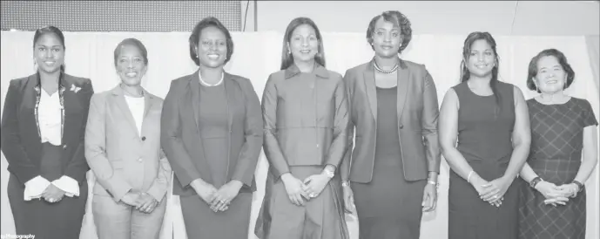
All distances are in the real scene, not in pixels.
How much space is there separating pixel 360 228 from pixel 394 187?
31 centimetres

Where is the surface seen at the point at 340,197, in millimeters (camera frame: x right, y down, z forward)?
(225, 437, 3225)

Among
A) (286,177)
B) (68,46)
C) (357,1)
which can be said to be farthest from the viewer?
(357,1)

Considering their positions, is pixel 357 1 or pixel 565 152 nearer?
pixel 565 152

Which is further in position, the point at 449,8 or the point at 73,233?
the point at 449,8

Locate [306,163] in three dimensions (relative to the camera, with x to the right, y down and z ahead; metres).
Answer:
(0.04, 0.24, 3.16)

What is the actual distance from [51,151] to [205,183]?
0.95 metres

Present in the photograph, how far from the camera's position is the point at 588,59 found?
4363 mm

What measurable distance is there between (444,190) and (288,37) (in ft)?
5.82

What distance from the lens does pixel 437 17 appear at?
6289mm

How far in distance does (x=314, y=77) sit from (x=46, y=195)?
5.42 ft

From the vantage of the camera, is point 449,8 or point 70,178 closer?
point 70,178

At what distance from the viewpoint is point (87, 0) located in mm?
5020

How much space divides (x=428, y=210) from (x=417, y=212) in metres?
0.10

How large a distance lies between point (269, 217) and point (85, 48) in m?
1.94

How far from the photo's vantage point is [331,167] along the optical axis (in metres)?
3.16

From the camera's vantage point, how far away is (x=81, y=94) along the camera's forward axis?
11.4ft

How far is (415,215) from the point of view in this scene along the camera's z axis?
323cm

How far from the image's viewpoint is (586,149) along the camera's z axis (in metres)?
3.43

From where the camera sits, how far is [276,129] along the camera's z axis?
3.28 metres

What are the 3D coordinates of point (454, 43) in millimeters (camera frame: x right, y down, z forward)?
(1152, -569, 4297)

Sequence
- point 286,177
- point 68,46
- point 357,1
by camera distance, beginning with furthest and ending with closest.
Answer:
point 357,1
point 68,46
point 286,177

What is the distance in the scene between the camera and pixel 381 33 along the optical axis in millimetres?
3350
